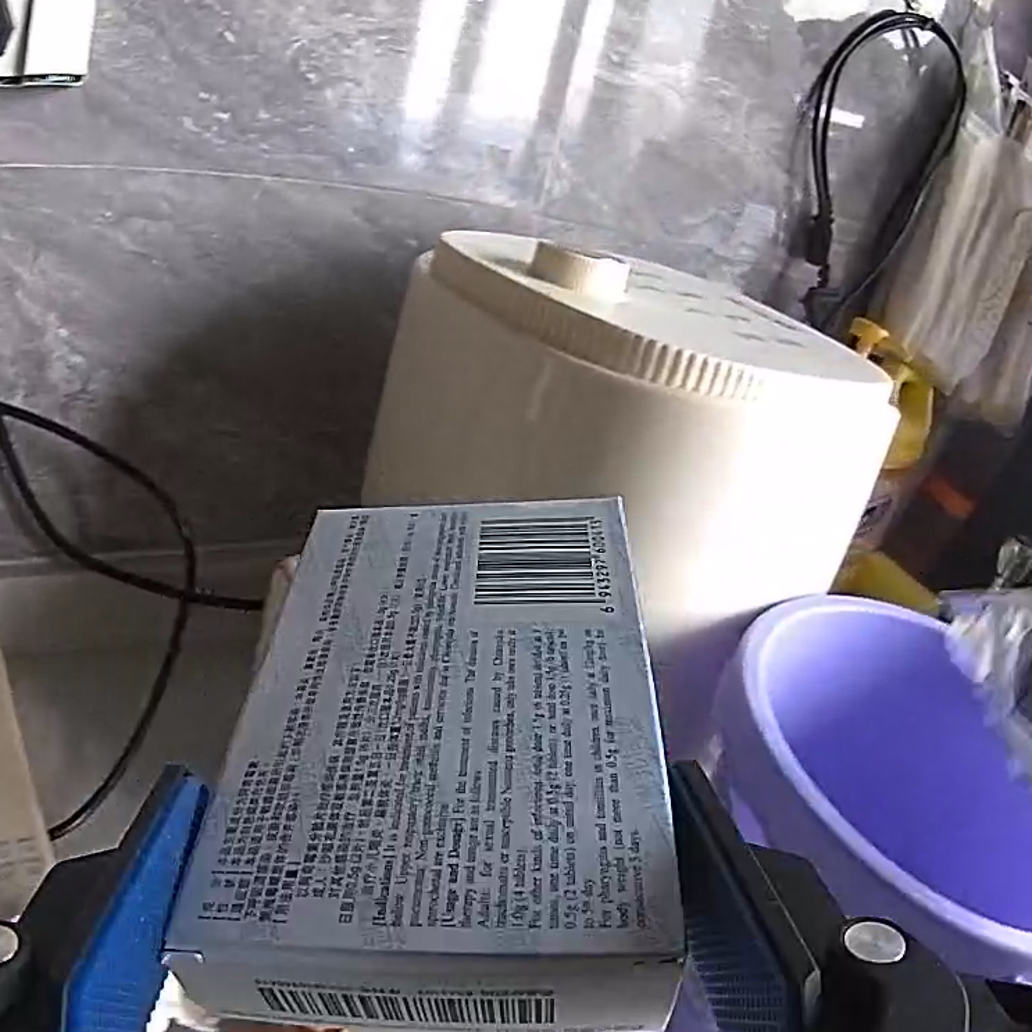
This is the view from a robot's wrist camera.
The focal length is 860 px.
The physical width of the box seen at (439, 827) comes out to 6 centimetres.
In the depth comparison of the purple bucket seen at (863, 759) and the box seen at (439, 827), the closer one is the box.
